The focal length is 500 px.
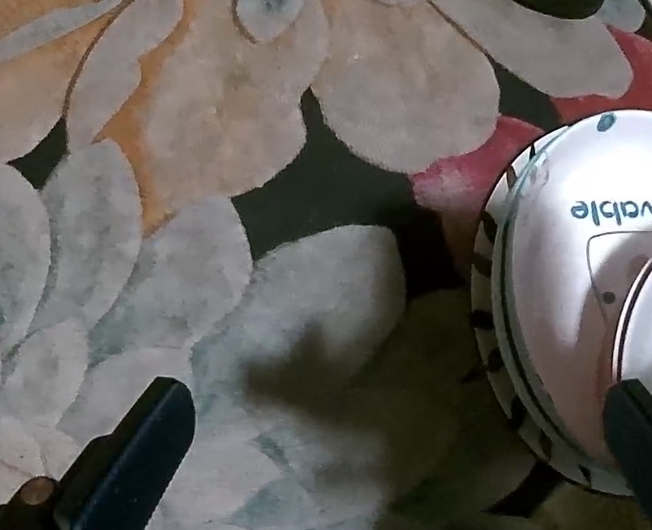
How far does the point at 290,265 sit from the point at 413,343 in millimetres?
69

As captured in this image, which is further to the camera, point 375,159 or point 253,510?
point 375,159

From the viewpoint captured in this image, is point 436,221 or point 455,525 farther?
point 436,221

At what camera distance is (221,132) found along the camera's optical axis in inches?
10.00

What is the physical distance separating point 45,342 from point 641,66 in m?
0.405

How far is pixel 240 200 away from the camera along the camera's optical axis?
245 mm

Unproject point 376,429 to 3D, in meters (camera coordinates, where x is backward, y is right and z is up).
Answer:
(-0.220, 0.022, -0.075)

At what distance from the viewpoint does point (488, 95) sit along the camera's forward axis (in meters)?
0.264

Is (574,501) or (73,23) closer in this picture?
(574,501)

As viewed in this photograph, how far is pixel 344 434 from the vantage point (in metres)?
0.219

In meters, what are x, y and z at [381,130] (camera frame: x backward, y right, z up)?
(-0.256, 0.028, 0.071)

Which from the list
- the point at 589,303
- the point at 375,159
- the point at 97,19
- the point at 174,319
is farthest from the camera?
the point at 97,19

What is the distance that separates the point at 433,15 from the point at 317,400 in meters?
0.234

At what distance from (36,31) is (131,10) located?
0.242 ft

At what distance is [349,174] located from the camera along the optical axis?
250 mm

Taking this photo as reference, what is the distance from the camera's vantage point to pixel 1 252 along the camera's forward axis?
0.236 metres

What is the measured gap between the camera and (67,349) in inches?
8.87

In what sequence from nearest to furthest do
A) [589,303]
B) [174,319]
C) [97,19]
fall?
[589,303] → [174,319] → [97,19]

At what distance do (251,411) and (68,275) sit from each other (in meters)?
0.116

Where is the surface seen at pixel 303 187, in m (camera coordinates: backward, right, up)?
(-0.248, -0.011, 0.039)

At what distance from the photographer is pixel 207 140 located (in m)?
0.253

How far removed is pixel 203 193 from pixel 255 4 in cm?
12.7

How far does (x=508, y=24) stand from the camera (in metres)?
0.279
